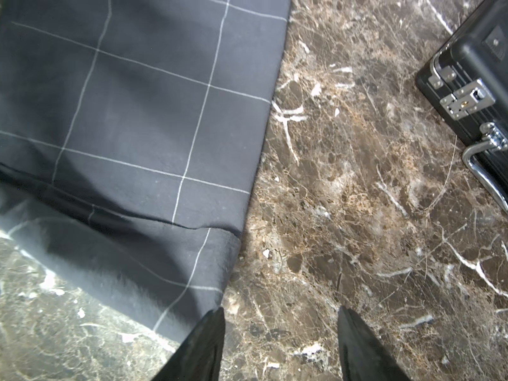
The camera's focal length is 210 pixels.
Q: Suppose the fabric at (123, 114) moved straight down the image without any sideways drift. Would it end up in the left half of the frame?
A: yes
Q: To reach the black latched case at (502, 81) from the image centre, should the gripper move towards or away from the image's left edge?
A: away from
